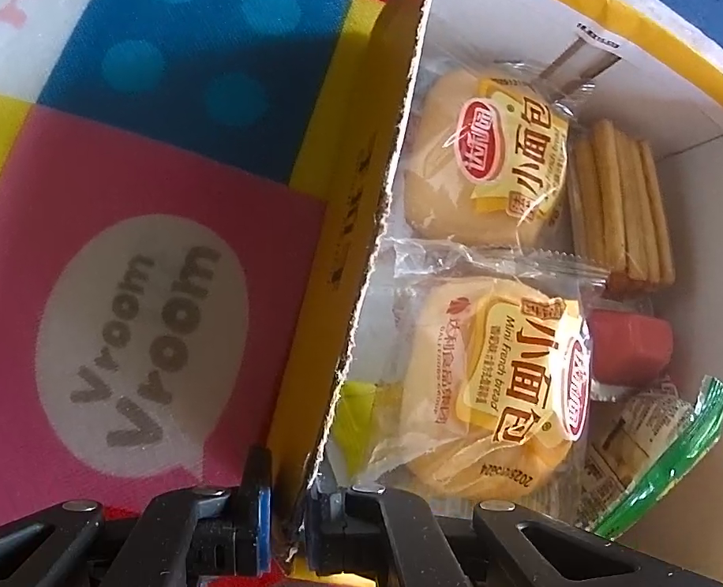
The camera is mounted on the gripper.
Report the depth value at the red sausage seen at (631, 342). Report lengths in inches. I'd estimate 8.0 inches.
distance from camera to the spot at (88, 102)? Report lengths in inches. About 7.6 inches.
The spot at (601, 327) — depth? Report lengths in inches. 8.1 inches or so.
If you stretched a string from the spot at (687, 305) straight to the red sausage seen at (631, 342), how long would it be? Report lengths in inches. Close to 1.3 inches.
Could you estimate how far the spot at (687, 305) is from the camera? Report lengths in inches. Around 8.2 inches.
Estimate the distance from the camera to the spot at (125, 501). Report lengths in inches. About 7.1 inches.
